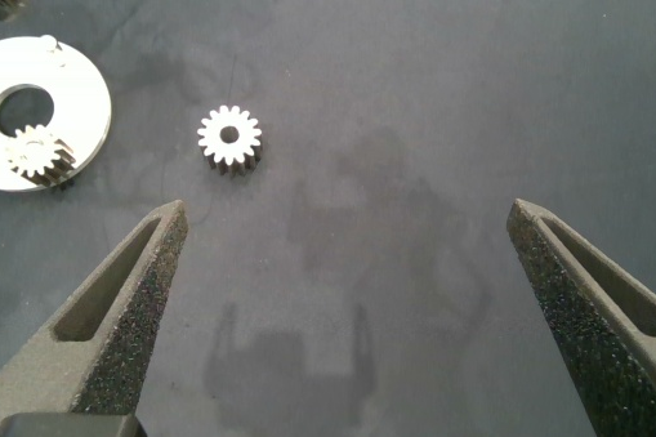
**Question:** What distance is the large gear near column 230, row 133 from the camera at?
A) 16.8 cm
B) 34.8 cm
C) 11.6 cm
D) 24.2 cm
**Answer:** B

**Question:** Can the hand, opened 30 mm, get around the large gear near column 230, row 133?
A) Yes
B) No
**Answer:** B

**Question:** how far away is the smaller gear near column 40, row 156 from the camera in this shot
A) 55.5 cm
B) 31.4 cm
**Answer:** B

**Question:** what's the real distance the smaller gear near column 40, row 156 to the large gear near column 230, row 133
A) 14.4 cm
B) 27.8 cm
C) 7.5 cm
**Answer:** A

